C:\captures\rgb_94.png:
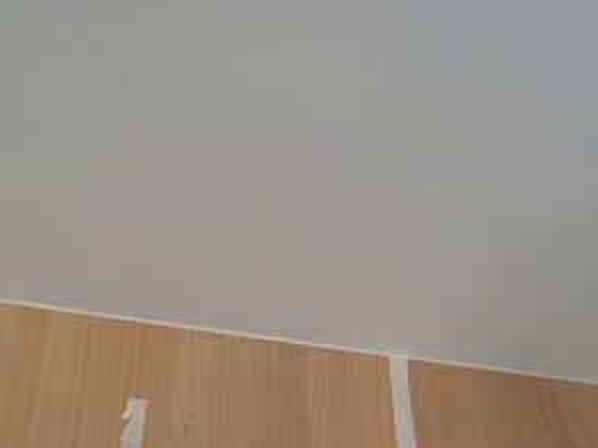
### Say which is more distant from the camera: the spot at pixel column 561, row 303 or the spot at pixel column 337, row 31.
The spot at pixel column 561, row 303

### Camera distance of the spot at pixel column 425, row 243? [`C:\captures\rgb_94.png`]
43.6 cm

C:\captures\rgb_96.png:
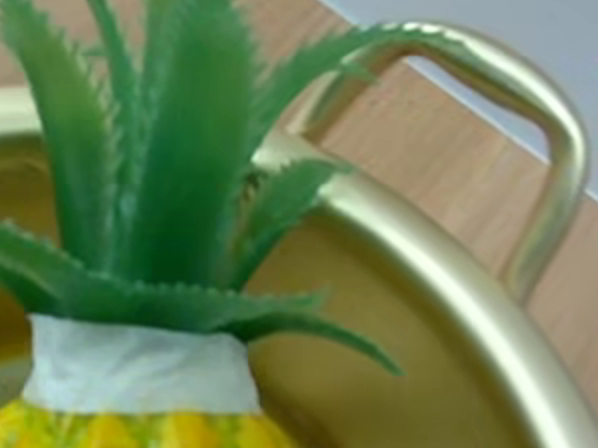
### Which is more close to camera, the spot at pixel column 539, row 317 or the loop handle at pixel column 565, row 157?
The loop handle at pixel column 565, row 157

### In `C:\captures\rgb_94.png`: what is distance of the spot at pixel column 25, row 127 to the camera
37.5 cm

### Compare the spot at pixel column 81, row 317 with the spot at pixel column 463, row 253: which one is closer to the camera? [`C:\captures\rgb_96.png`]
The spot at pixel column 81, row 317

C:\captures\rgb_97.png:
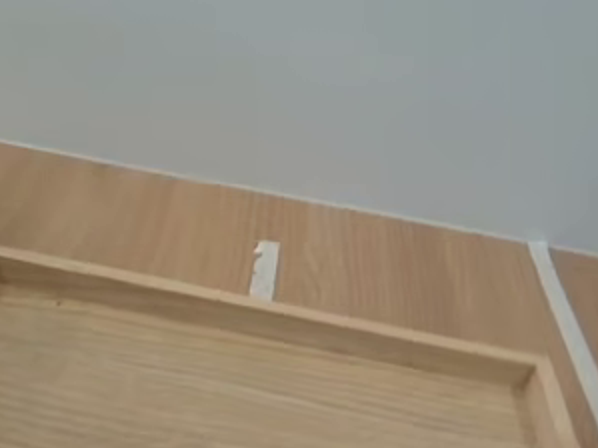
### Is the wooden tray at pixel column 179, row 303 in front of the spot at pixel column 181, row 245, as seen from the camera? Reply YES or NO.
YES

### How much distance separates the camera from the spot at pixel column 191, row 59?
44.9 cm

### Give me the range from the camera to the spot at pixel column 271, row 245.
43.6 cm

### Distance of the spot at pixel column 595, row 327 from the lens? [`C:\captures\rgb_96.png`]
23.6 cm

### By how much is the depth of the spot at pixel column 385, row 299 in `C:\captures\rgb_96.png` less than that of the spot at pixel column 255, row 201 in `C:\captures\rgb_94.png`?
27.1 cm

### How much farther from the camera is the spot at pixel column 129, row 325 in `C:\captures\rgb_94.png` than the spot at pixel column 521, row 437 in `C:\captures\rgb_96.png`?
35.8 cm

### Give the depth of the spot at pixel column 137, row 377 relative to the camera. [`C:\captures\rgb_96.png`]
9.5 cm

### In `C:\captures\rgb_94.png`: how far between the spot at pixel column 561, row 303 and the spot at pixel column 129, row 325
26.4 cm

